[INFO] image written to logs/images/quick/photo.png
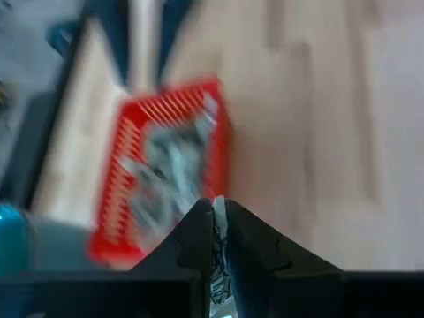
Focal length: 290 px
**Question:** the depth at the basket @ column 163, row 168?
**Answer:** 10.1 inches

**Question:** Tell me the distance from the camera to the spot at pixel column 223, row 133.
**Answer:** 9.0 inches

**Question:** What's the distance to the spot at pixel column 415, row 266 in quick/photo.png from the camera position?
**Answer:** 7.2 inches

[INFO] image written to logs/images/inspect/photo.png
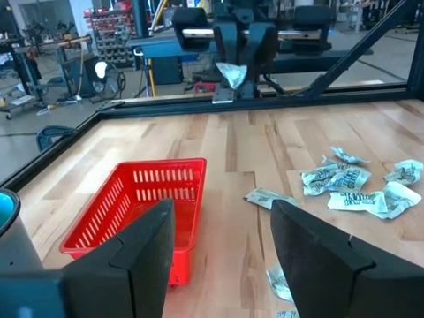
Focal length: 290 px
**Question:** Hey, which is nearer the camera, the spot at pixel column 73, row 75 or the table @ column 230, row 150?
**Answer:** the table @ column 230, row 150

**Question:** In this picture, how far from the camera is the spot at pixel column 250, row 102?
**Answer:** 25.7 inches

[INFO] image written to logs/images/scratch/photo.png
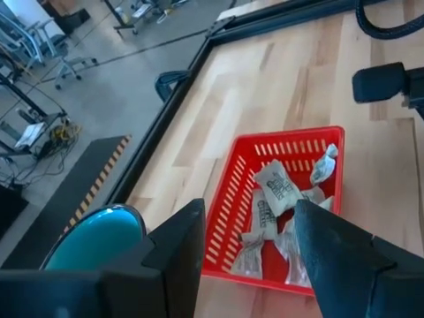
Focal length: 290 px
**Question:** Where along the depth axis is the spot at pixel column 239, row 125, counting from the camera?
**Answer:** 16.4 inches

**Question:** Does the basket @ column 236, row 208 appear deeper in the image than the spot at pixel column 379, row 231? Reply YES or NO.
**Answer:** YES

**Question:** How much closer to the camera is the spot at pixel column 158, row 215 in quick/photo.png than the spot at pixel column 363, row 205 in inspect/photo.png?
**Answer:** 2.7 inches

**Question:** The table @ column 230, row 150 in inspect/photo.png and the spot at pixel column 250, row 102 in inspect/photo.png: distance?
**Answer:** 8.3 inches

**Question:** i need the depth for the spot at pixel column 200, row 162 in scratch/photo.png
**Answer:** 15.9 inches

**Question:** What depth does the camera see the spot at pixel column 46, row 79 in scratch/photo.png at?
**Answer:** 149.1 inches

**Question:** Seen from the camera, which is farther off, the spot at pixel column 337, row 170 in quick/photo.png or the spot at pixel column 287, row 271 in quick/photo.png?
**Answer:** the spot at pixel column 337, row 170 in quick/photo.png

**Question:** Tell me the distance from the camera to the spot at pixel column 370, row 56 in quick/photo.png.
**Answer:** 9.6 inches

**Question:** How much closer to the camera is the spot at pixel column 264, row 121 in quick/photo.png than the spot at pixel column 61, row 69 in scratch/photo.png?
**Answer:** 139.9 inches

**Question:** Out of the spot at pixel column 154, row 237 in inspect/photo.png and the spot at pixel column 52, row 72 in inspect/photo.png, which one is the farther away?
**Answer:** the spot at pixel column 52, row 72 in inspect/photo.png

